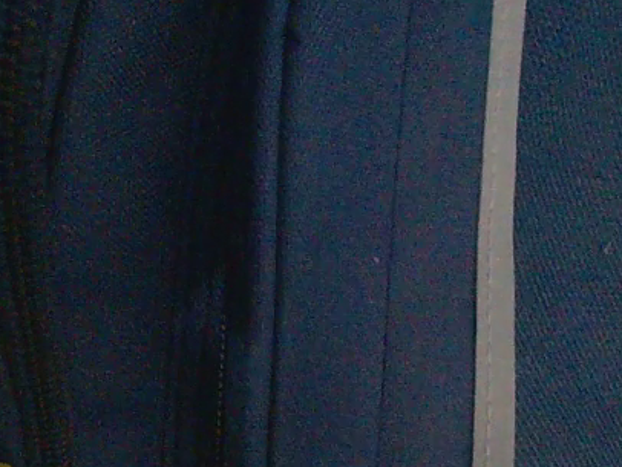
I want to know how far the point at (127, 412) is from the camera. 10.6 centimeters
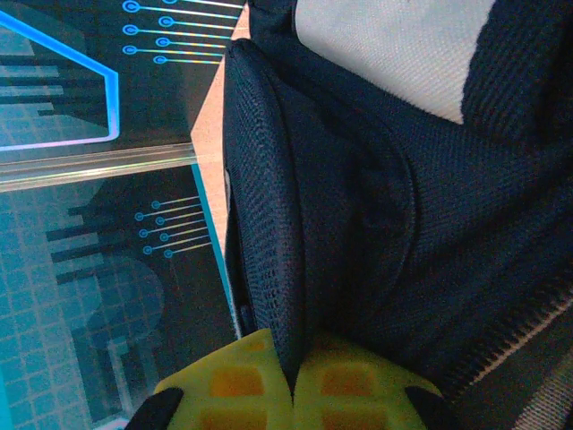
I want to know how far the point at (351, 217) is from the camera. 8.2 centimeters
